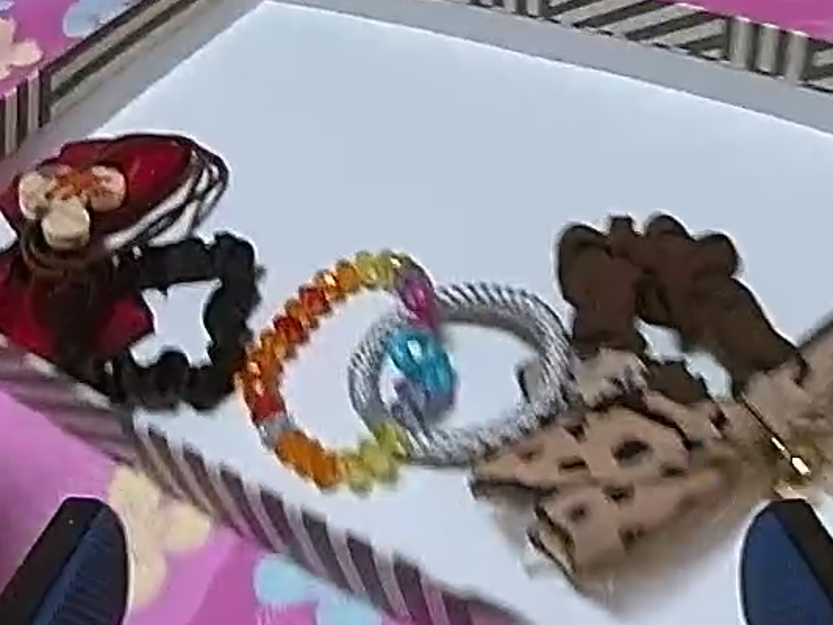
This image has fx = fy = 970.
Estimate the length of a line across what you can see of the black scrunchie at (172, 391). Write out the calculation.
Actual size ≈ 5.7 cm
Edges: (56, 318), (250, 323)
Apparent size = √((250 - 56)² + (323 - 318)²) = 194 px
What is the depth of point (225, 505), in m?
0.216
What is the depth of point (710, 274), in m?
0.244
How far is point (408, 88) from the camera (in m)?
0.365
